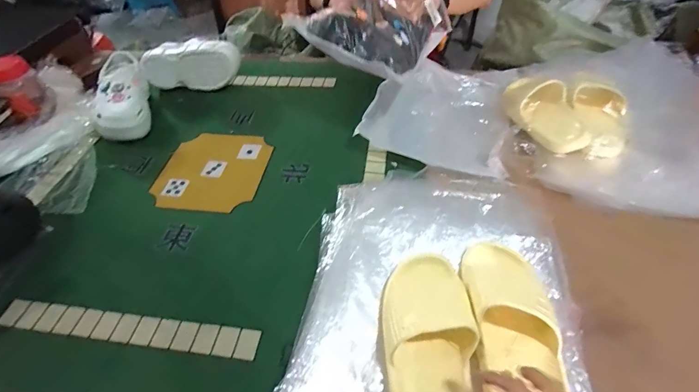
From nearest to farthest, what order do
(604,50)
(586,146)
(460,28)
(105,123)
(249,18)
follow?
(586,146), (105,123), (604,50), (249,18), (460,28)

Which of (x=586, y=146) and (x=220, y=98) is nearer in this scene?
(x=586, y=146)

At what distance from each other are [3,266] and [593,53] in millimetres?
1225

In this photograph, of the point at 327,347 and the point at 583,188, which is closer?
the point at 327,347

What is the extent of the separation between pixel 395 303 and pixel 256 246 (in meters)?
0.296

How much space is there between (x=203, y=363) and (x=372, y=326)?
235 mm

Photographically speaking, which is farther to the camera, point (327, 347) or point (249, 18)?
point (249, 18)

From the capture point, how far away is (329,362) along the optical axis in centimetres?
44.5

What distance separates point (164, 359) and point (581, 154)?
0.747 m

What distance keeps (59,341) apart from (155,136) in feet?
1.499

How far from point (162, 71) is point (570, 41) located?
97.8 centimetres

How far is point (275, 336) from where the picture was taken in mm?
509

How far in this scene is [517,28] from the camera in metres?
0.915

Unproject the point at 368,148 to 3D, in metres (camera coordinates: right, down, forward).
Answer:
(0.038, -0.095, 0.730)

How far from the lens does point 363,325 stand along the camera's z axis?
47.3cm

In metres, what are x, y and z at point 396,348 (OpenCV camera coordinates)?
(0.056, 0.181, 0.432)

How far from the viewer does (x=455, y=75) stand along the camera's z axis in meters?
0.891

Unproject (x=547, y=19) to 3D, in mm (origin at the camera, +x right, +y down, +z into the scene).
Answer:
(482, -432, 874)

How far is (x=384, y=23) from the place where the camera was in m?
0.673

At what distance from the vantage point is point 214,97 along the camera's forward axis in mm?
883

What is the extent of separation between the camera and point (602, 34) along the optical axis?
83.5 cm

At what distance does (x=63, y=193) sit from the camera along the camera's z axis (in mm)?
679

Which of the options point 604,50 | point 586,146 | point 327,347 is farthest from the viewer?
point 604,50
